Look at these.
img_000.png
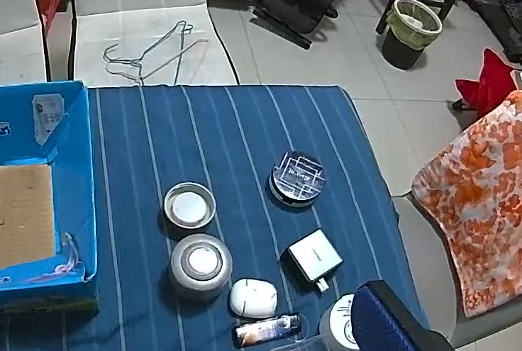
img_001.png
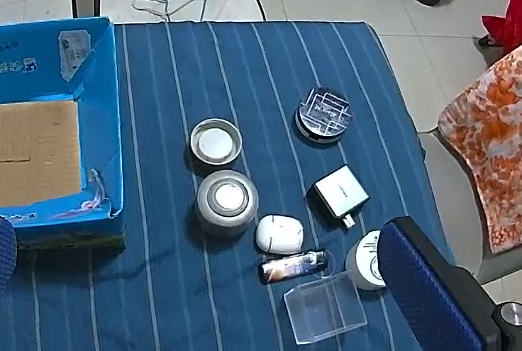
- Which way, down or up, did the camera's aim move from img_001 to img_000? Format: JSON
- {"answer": "up"}
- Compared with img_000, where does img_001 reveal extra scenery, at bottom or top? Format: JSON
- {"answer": "bottom"}
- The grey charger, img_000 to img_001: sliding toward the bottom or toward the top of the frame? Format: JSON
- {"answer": "toward the top"}
